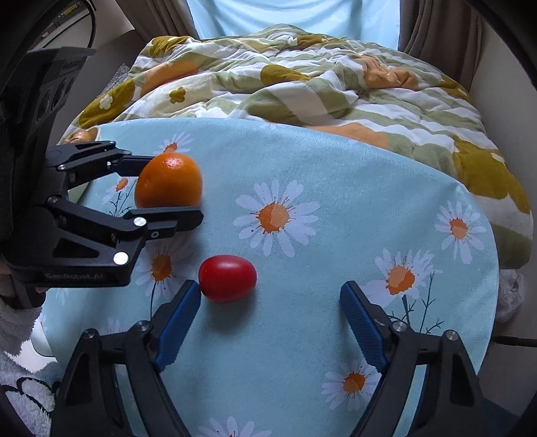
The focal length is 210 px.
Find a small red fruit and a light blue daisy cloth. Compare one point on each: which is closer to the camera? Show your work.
Small red fruit: at (228, 278), depth ≈ 11.2 cm
Light blue daisy cloth: at (321, 211), depth ≈ 14.1 cm
Comparison: 11.2 < 14.1
Closer to the camera: small red fruit
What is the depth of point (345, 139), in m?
0.164
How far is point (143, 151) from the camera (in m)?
0.212
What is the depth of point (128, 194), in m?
0.187
